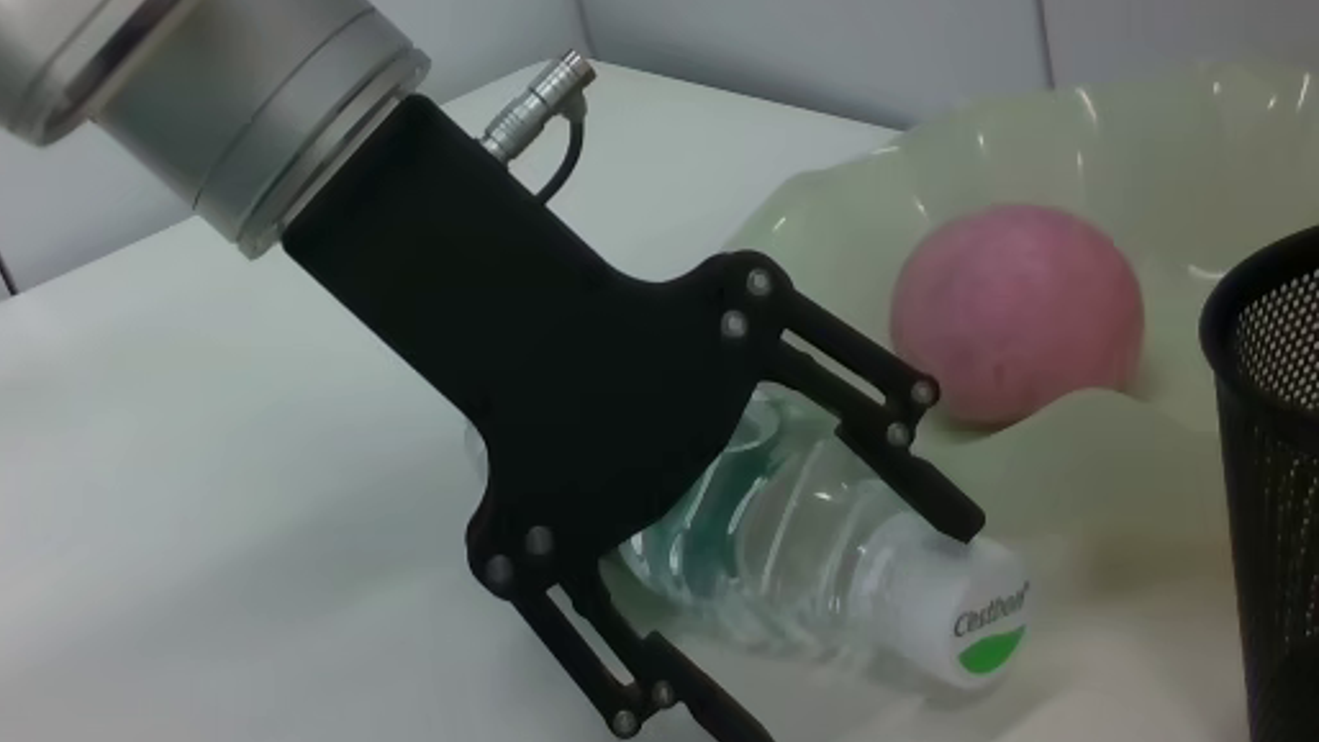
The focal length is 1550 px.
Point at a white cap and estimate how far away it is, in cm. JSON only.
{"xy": [945, 604], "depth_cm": 33.3}
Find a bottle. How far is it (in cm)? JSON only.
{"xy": [791, 548], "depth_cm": 36.3}
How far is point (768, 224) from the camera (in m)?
0.488
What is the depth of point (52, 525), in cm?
57.5
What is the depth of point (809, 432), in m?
0.378
